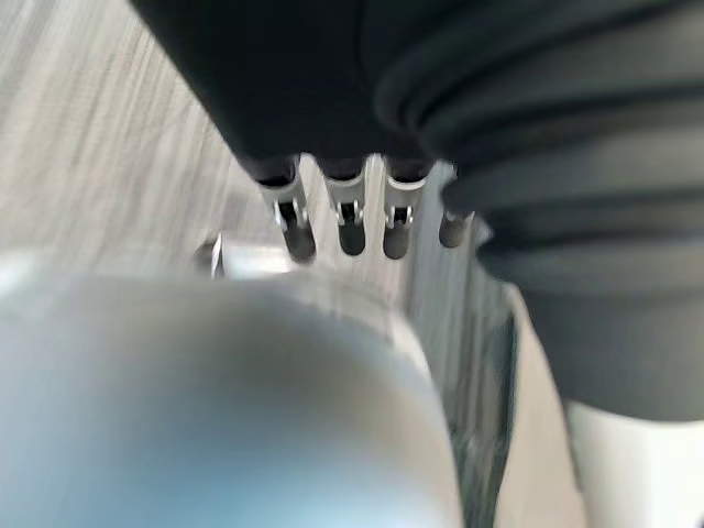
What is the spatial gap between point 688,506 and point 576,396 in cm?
4.9

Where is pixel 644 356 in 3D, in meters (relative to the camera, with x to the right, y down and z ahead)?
(0.057, 0.017, 0.067)

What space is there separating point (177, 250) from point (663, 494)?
572 mm

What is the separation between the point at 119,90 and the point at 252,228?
29.6cm

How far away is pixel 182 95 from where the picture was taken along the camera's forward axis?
55.6cm

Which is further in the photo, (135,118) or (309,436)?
(135,118)

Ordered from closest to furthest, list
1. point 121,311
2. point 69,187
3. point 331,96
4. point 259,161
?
1. point 331,96
2. point 259,161
3. point 121,311
4. point 69,187

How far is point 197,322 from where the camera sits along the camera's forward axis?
13.4 centimetres

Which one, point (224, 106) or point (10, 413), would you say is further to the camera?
point (10, 413)

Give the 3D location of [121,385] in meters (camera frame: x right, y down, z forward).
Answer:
(-0.081, 0.037, 0.113)

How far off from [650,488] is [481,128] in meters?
0.104

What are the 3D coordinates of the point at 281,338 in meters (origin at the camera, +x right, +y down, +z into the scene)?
(-0.033, 0.027, 0.139)

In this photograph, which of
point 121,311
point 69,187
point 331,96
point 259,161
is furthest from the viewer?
point 69,187

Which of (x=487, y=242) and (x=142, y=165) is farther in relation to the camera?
(x=142, y=165)

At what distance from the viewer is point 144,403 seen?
0.109 m

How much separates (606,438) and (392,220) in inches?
4.31

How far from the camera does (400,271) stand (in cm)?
61.9

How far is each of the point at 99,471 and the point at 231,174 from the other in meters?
0.535

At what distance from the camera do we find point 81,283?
6.24 inches

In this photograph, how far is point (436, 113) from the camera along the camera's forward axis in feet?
0.207

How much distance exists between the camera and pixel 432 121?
6.5 cm

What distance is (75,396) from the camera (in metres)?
0.110

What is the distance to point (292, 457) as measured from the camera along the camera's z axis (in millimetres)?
107
